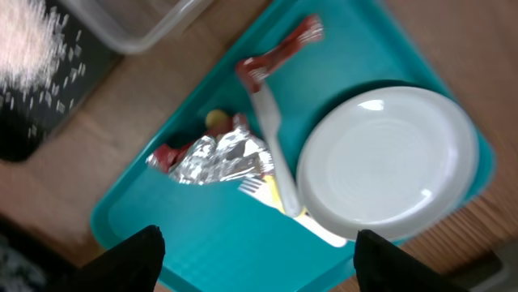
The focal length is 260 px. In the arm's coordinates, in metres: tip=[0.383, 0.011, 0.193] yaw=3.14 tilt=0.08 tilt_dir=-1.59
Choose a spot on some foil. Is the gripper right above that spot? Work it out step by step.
Foil: at (227, 157)
Where the gripper would land: (259, 111)
Offset right in the image ≈ -0.027 m
Offset up in the image ≈ -0.029 m
Image right, in the arm's axes = (cos(yaw), sin(yaw)) = (cos(3.14), sin(3.14)) = (-1.000, 0.002)
Image up, in the arm's axes = (-sin(yaw), cos(yaw)) = (-0.002, -1.000)
Move = offset right · image right + offset up · image up = -0.027 · (-1.000, 0.002) + (-0.029) · (-0.002, -1.000) = (0.027, 0.029) m
Target = tip + move = (0.383, 0.011) + (0.027, 0.029) = (0.410, 0.040) m
Length of the move = √(0.027² + 0.029²) = 0.040 m
Lined up (within 0.02 m)? 0.040 ≥ 0.02, so no
